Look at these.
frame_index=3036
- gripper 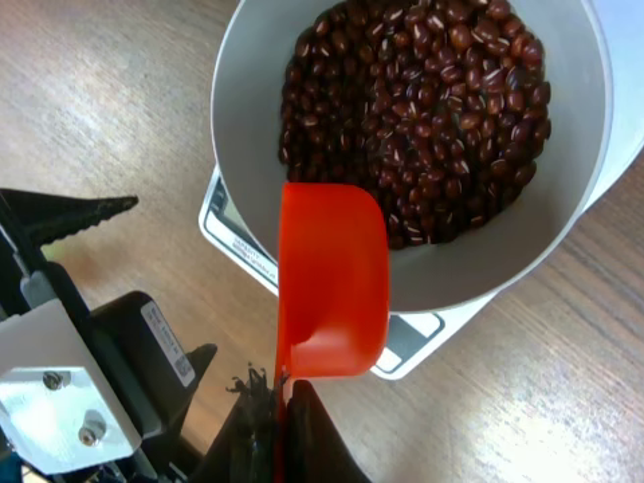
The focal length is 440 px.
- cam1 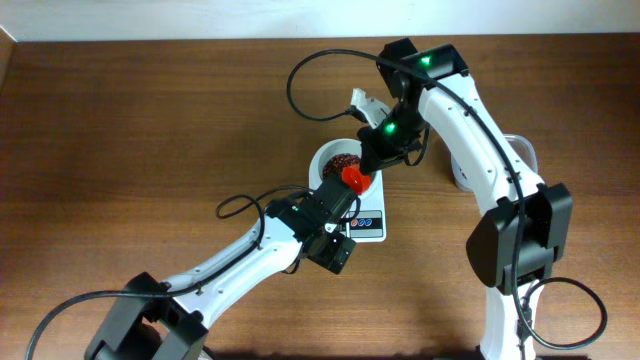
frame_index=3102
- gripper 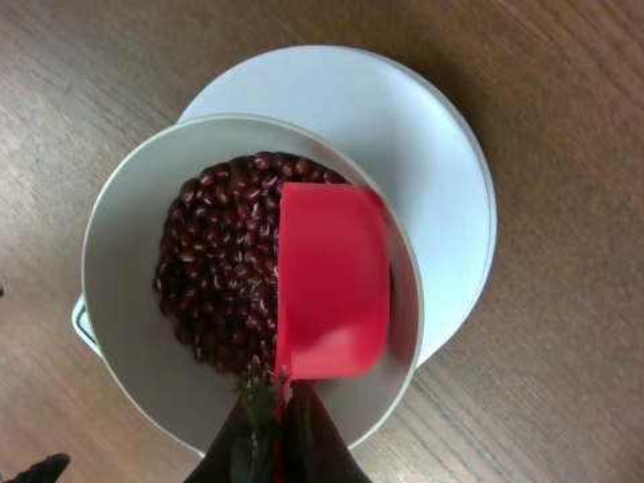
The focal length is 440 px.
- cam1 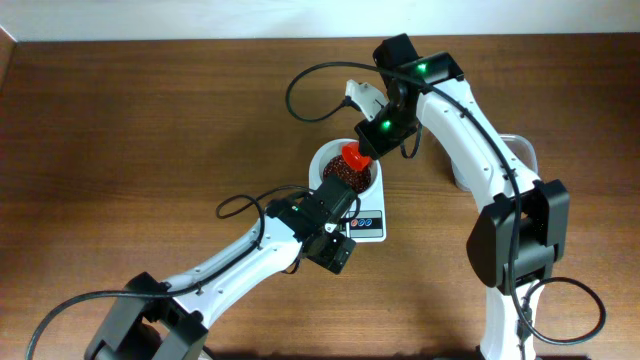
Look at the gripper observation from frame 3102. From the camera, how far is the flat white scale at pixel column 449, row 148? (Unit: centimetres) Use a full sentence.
Seen from the camera, the flat white scale at pixel column 449, row 148 lies at a depth of 16.1 centimetres.
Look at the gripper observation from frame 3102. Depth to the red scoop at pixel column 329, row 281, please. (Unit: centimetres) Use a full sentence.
The red scoop at pixel column 329, row 281 sits 9.8 centimetres from the camera.
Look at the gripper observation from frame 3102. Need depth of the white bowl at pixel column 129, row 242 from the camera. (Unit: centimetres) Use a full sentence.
The distance from the camera to the white bowl at pixel column 129, row 242 is 15.7 centimetres.
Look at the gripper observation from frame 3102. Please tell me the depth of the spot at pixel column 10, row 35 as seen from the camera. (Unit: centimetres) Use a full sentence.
The range from the camera to the spot at pixel column 10, row 35 is 23.6 centimetres.
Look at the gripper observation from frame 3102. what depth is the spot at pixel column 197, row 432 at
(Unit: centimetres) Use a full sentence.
From where the picture was taken, the spot at pixel column 197, row 432 is about 15.5 centimetres away.
